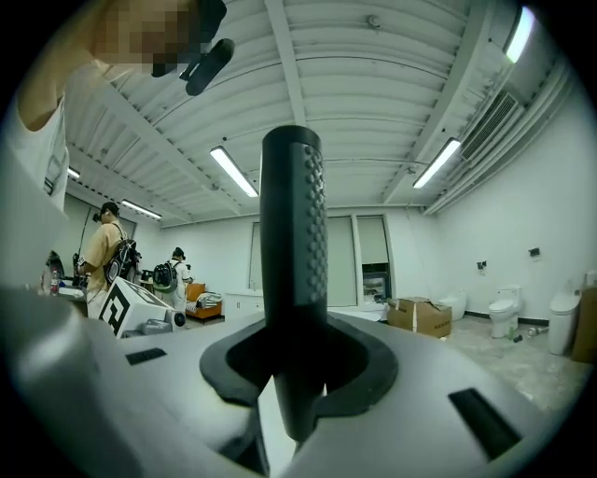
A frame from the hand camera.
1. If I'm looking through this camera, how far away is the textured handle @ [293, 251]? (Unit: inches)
2.4 inches, roughly.
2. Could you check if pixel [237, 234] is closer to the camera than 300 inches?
yes
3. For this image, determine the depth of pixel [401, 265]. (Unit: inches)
It's 108.5 inches away.
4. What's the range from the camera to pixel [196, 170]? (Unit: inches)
It's 76.4 inches away.
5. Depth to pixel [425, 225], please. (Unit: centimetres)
Around 287.6 centimetres.
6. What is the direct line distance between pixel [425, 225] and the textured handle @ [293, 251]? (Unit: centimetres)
425.0 centimetres
